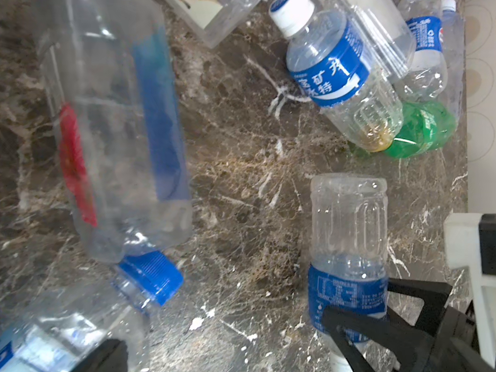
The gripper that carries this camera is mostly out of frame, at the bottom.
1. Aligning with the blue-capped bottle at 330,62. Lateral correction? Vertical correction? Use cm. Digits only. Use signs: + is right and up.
(4.1, 5.5)
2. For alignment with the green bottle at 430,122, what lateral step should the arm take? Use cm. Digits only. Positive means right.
17.7
